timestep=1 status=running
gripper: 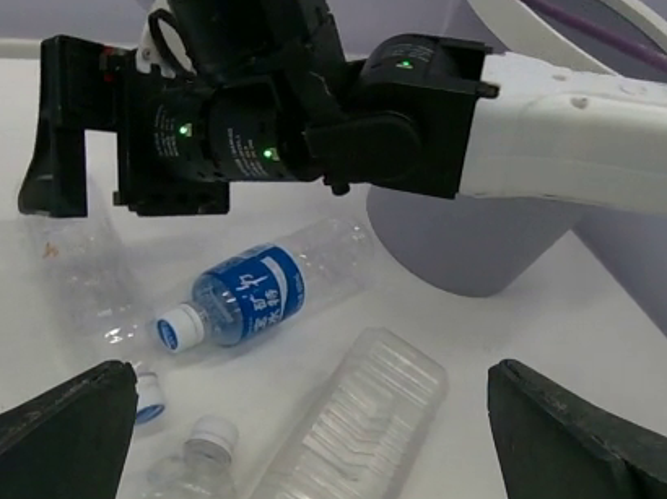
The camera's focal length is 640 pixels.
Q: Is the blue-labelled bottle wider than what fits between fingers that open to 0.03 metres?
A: Yes.
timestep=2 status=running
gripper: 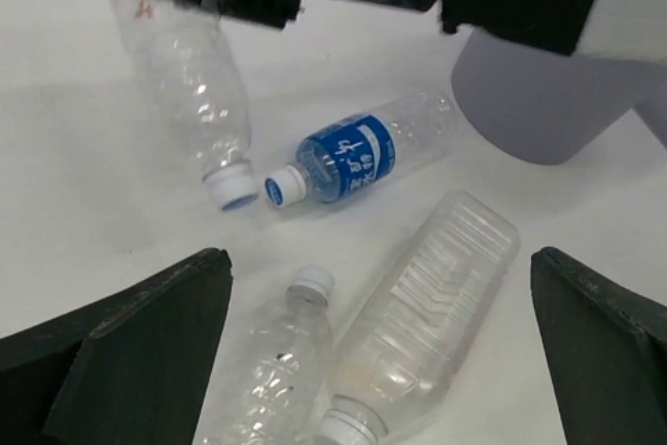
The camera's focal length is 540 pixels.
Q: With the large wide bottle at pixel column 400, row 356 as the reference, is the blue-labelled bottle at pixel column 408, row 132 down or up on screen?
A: up
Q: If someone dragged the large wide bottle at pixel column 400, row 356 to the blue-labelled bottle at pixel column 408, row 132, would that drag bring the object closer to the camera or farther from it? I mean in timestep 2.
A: farther
